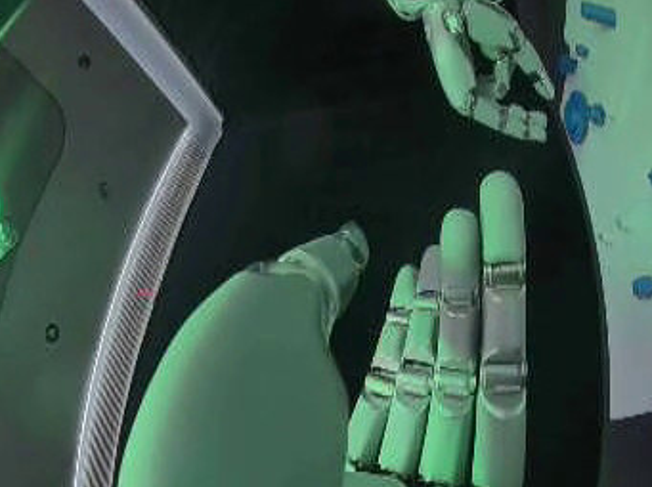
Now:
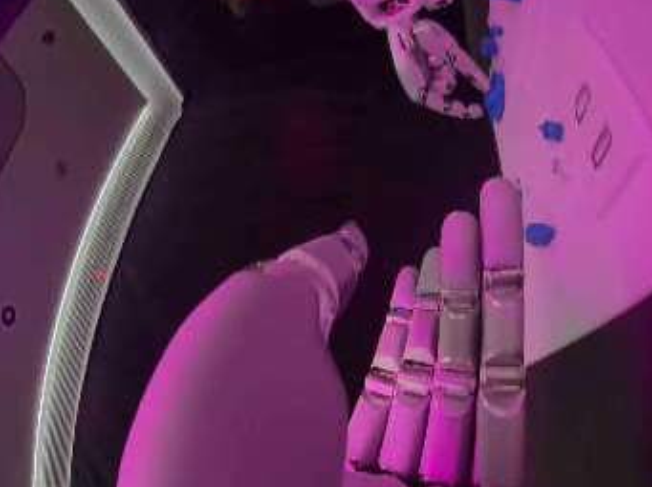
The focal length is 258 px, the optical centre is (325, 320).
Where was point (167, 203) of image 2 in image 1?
[211, 224]
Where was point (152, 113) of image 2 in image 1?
[193, 135]
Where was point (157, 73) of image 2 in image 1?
[196, 94]
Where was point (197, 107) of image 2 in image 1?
[238, 128]
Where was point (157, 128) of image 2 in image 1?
[199, 150]
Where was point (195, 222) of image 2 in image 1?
[242, 244]
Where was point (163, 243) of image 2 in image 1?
[209, 265]
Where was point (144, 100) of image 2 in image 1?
[184, 122]
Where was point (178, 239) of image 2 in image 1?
[224, 261]
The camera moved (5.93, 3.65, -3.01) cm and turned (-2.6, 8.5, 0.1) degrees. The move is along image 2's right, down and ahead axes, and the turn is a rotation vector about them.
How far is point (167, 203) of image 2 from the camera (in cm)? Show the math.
Match in image 1: (211, 224)
Lens distortion: too large to triangulate
Estimated depth ~ 120.9 cm
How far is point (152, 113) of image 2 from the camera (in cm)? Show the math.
Match in image 1: (193, 135)
Lens distortion: too large to triangulate
Estimated depth ~ 134.2 cm
